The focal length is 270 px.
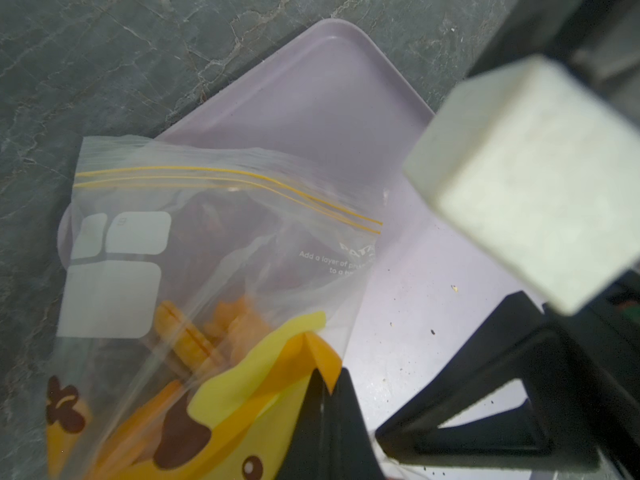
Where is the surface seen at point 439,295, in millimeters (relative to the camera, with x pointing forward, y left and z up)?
(223, -101, -43)

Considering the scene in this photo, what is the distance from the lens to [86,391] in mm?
146

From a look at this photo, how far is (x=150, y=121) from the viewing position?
0.588 ft

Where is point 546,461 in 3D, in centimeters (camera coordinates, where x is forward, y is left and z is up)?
(10.4, -8.8, -8.0)

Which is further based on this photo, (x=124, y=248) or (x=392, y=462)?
(x=392, y=462)

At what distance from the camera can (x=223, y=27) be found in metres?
0.21

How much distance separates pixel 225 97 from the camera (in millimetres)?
187

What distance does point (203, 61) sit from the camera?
19.7 cm

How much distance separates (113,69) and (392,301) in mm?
245

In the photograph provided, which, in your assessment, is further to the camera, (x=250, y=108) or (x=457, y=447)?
(x=250, y=108)

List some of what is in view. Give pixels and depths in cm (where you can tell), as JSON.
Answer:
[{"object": "clear ziploc bag", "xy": [198, 249]}, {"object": "lilac tray", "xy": [315, 104], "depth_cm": 21.6}]

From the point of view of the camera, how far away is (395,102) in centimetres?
24.2

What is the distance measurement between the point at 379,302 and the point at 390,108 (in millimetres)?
161

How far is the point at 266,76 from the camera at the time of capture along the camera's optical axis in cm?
20.4

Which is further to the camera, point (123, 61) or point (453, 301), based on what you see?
point (453, 301)

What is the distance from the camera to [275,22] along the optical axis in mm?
221

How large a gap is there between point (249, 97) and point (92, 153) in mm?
105

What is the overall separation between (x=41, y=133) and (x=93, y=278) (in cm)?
8.6
